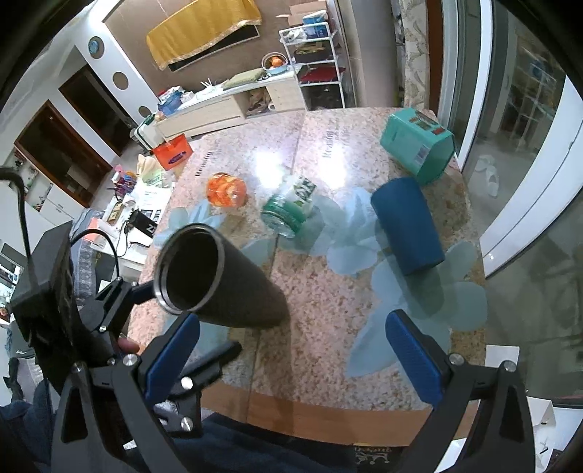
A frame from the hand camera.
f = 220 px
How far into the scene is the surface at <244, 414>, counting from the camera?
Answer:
Looks like 25.0 centimetres.
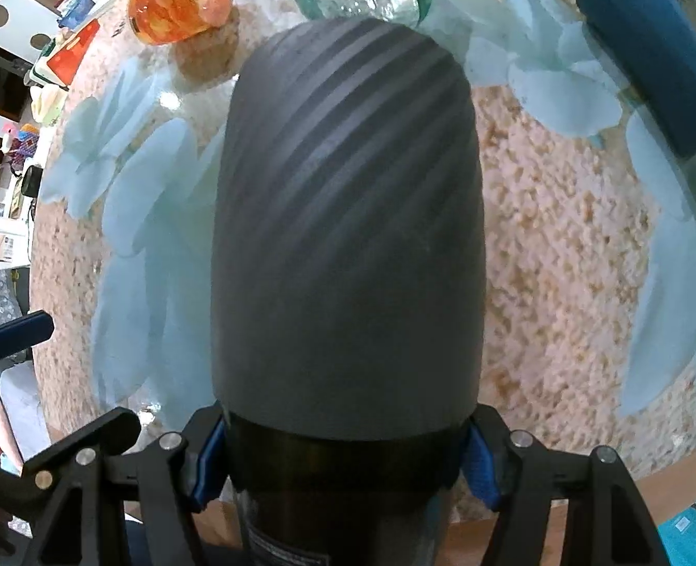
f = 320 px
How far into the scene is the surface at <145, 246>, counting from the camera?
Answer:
Looks like 17.6 centimetres.
